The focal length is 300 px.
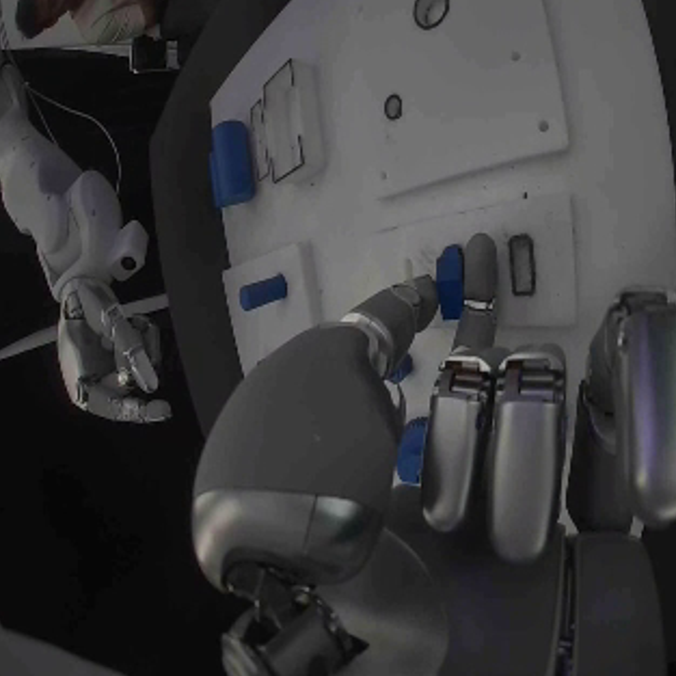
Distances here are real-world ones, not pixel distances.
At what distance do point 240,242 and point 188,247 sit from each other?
0.19m

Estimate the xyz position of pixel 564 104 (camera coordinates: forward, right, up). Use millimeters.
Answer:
(90, 99, 88)

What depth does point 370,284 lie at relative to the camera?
0.610 ft

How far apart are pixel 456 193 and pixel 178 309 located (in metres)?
0.55

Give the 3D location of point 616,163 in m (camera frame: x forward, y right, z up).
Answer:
(0.080, 0.119, 0.063)

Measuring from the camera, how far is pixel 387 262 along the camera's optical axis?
172 millimetres

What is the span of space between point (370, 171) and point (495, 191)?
76 mm

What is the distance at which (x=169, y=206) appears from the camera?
48.1 centimetres

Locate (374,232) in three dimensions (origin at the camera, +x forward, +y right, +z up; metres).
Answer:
(0.174, 0.021, 0.051)

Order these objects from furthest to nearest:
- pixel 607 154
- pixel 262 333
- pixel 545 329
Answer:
pixel 262 333 > pixel 545 329 > pixel 607 154

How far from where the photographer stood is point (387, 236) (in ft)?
0.55

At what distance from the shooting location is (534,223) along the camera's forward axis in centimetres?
10.9

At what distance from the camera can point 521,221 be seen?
0.371 feet

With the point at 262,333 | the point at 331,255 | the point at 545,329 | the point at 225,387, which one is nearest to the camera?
the point at 545,329

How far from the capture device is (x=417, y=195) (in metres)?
0.16

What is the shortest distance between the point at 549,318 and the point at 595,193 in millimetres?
54

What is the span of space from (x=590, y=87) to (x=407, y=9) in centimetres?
10.6

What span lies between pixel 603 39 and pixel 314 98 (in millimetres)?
184

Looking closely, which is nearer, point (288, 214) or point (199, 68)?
point (288, 214)

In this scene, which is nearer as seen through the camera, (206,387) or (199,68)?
(199,68)

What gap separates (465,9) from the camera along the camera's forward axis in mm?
102

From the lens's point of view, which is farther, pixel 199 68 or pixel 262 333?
pixel 199 68

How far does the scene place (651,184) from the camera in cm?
7.0
